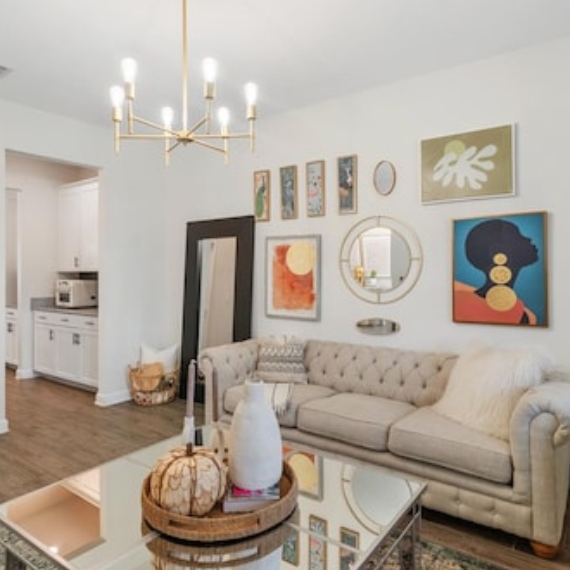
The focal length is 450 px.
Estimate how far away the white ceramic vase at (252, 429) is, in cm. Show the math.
Opposite edges: (255, 381), (255, 491)
Real size ≈ 36.6 cm
Apparent size = 491 − 381 = 110 px
Distance from the camera = focal length × real size ÷ apparent size = 450 × 36.6 ÷ 110 = 149.7 cm
